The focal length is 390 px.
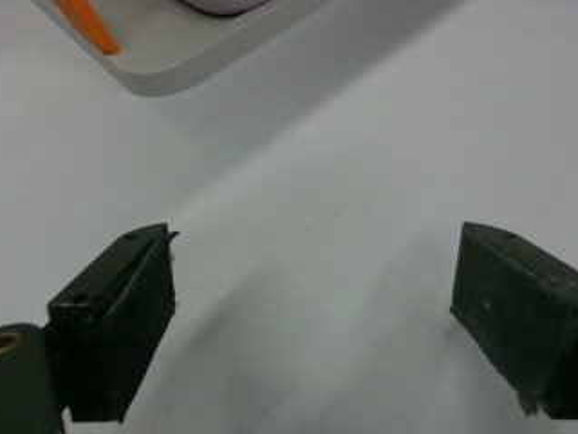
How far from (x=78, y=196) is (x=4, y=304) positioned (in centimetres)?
4.4

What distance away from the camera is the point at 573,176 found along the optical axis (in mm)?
134

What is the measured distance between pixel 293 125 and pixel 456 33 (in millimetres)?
92

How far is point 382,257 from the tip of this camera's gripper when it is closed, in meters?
0.024

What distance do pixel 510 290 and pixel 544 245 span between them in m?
0.060

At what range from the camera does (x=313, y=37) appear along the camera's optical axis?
189 mm

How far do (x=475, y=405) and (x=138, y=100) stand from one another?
170 millimetres

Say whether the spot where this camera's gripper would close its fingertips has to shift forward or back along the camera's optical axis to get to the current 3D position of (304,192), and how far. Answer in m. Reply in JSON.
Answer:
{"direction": "forward", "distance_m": 0.026}

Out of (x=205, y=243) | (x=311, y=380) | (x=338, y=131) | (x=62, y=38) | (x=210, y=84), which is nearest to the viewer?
(x=311, y=380)

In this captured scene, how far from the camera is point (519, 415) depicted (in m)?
0.097

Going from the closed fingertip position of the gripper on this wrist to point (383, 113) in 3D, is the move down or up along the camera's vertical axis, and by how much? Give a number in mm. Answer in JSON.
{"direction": "up", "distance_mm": 49}

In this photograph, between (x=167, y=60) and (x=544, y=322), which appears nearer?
(x=544, y=322)

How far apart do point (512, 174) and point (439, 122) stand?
0.109 ft

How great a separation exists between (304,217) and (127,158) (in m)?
0.077

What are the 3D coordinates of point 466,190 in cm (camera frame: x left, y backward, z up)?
(-6.1, -13.4, 0.9)

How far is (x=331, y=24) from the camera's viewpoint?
19.3cm

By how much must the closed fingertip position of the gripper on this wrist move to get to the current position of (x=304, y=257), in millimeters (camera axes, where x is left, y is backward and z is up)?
(3, -12, -5)

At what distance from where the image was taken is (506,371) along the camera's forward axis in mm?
76

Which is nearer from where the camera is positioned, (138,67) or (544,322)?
(544,322)

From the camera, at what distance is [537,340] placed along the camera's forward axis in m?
0.068

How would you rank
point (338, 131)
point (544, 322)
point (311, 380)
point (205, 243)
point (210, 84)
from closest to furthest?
point (544, 322) < point (311, 380) < point (205, 243) < point (338, 131) < point (210, 84)

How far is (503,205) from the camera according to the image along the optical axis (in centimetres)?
12.9

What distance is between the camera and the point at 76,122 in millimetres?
171

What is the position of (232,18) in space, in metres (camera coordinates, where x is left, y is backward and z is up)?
(0.027, -0.184, 0.093)

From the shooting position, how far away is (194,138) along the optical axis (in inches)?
6.25

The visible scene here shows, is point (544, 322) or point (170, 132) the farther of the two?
point (170, 132)

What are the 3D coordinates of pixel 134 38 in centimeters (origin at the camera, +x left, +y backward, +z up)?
(7.5, -18.8, 8.6)
